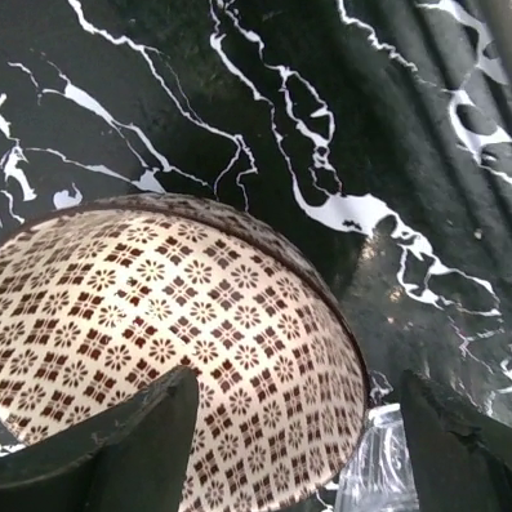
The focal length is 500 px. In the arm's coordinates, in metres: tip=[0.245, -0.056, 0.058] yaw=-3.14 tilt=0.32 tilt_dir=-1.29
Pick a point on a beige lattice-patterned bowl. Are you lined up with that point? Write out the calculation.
Beige lattice-patterned bowl: pixel (112, 292)
Where the gripper would land: (308, 330)
Gap right in the image ≈ -0.070 m
Gap up in the image ≈ 0.006 m
Image right, in the arm's axes = (cos(yaw), sin(yaw)) = (cos(-3.14), sin(-3.14)) = (-1.000, -0.002)
Image up, in the arm's axes = (-sin(yaw), cos(yaw)) = (0.002, -1.000)
Move = gap right × image right + gap up × image up = -0.070 × (-1.000, -0.002) + 0.006 × (0.002, -1.000) = (0.070, -0.006) m
Goal = tip + move = (0.245, -0.056) + (0.070, -0.006) = (0.315, -0.062) m
Distance to move = √(0.070² + (-0.006)²) = 0.070 m
Lined up (within 0.02 m)? 0.070 ≥ 0.02, so no
